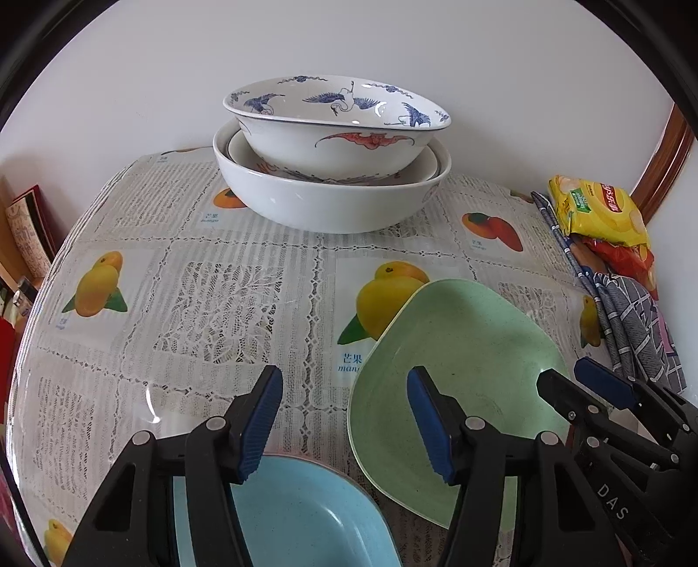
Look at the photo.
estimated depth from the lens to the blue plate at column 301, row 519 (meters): 0.099
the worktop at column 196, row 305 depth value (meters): 0.162
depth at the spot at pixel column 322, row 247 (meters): 0.203
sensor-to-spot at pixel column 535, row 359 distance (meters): 0.159
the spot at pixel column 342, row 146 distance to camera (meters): 0.137
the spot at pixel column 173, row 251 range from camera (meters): 0.183
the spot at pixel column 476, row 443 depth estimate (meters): 0.064
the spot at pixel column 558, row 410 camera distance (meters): 0.103
